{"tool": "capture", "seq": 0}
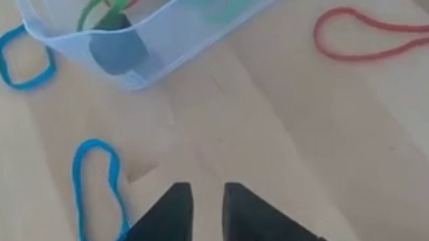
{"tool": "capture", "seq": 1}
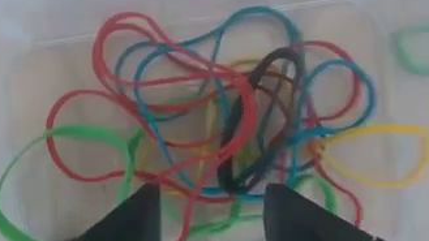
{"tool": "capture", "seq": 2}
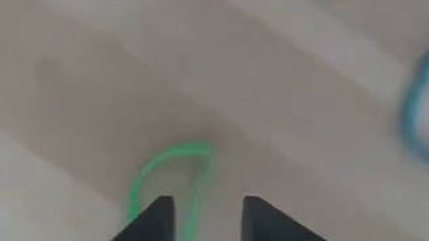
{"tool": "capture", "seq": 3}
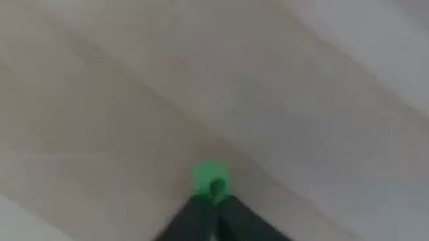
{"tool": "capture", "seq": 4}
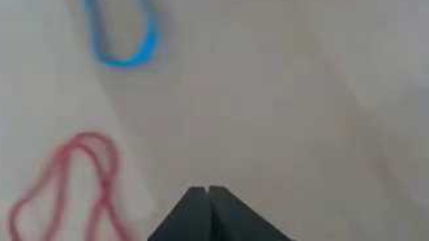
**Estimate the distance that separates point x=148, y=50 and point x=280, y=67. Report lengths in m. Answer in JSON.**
{"estimate_m": 0.060}

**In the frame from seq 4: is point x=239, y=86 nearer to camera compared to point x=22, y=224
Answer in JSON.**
{"estimate": true}

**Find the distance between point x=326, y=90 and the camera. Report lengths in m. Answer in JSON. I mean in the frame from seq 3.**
{"estimate_m": 0.097}

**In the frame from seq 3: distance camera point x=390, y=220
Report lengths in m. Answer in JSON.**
{"estimate_m": 0.106}

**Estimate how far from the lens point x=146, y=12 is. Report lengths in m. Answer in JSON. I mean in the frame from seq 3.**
{"estimate_m": 0.093}

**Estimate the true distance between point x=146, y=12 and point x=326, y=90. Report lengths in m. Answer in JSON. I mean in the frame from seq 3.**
{"estimate_m": 0.043}

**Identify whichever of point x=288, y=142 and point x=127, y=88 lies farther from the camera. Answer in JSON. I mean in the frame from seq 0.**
{"estimate": "point x=127, y=88"}

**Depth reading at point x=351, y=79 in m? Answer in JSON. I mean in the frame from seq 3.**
{"estimate_m": 0.097}

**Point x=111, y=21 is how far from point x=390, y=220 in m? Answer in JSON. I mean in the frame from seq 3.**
{"estimate_m": 0.081}

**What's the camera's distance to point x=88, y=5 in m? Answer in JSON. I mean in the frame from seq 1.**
{"estimate_m": 0.186}

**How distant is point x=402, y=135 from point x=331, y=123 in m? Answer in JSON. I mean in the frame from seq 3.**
{"estimate_m": 0.016}

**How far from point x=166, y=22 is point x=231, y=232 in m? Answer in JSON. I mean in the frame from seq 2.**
{"estimate_m": 0.079}

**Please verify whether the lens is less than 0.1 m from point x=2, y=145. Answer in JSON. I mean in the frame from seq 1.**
{"estimate": false}

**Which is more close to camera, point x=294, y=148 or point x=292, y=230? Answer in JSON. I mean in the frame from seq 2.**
{"estimate": "point x=292, y=230"}

